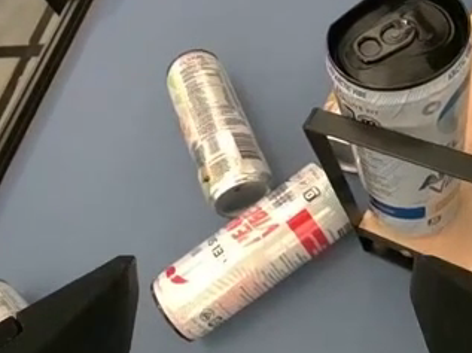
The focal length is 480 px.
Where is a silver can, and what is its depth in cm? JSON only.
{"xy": [234, 173], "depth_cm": 37.4}
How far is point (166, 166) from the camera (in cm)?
46.9
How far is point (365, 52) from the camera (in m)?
0.19
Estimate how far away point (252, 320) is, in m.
0.37
